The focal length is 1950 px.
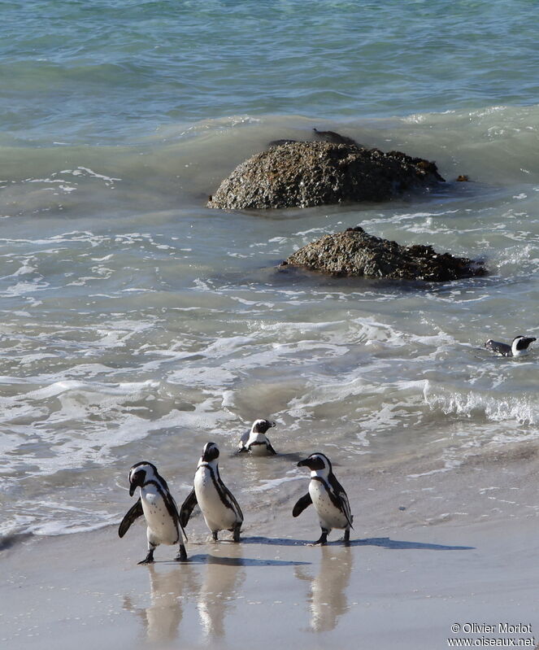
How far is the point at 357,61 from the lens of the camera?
48000 mm

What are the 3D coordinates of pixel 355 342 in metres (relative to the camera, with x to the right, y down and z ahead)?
(0.78, 0.15, 17.70)

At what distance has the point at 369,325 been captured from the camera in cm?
1834

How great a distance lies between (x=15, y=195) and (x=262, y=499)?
18.3 m

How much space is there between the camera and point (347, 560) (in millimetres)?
9805

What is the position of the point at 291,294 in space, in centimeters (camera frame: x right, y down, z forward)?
(23, -33, 2059)

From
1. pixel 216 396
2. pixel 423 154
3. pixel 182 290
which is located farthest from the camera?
pixel 423 154

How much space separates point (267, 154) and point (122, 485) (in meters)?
16.6

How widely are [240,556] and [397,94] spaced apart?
3326 centimetres

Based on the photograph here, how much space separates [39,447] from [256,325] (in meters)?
5.35

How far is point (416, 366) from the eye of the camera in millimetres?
16328

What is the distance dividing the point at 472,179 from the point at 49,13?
1145 inches

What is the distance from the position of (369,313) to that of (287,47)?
3277 cm

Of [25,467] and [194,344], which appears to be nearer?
[25,467]

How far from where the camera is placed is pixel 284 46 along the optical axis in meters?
51.3

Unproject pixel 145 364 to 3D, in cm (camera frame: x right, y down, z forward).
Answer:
(-106, 34, 1672)

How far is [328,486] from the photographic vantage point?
10.8m

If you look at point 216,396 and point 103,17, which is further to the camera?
point 103,17

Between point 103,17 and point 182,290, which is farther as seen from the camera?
point 103,17

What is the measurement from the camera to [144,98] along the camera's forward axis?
4237 cm

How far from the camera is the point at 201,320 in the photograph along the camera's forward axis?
19109mm

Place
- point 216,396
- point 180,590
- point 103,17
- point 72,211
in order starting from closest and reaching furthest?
point 180,590, point 216,396, point 72,211, point 103,17

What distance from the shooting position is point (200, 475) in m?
11.1
